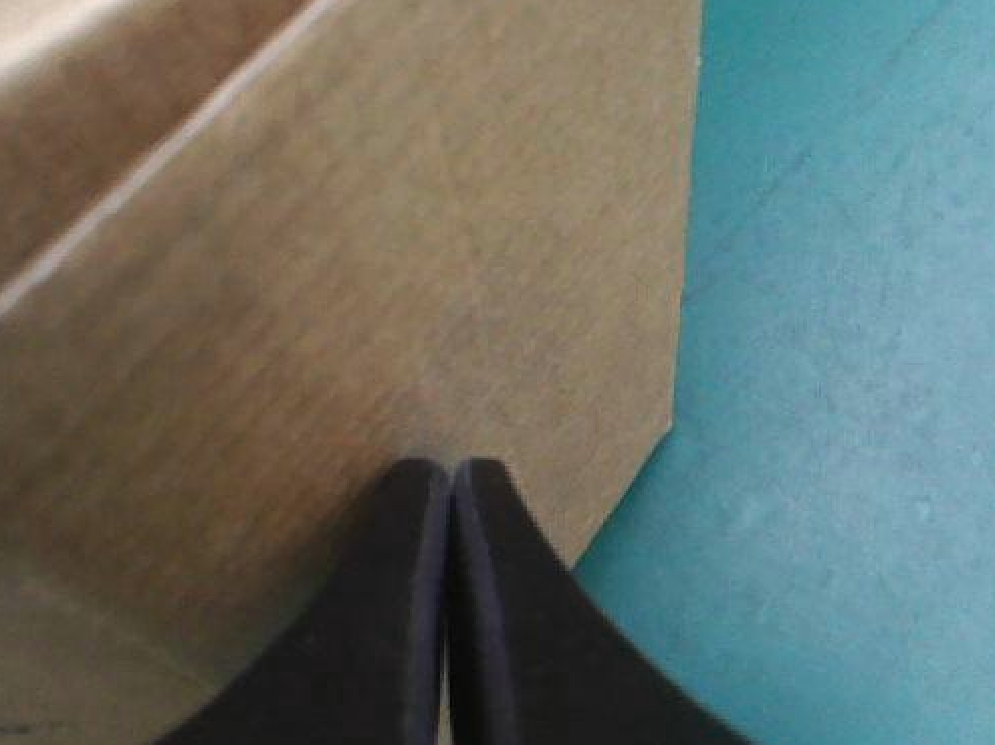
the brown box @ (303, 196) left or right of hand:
left
